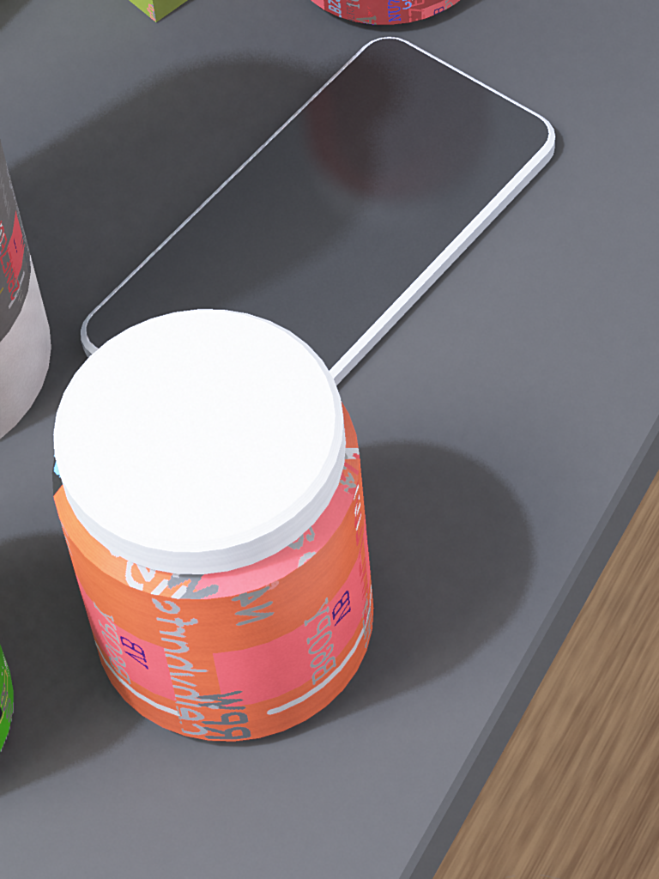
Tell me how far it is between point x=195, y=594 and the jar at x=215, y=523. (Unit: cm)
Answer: About 2.2cm.
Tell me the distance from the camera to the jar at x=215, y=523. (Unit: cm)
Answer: About 61.9cm.
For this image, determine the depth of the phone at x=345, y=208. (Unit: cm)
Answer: About 79.6cm.
